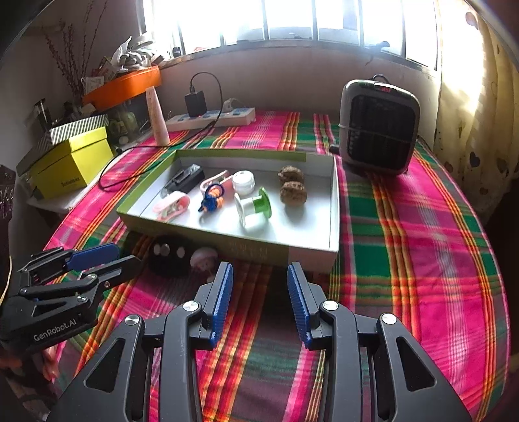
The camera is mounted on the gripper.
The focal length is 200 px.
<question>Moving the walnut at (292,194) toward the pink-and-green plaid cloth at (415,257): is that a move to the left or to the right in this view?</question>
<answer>Right.</answer>
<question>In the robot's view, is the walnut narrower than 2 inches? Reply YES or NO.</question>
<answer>YES.</answer>
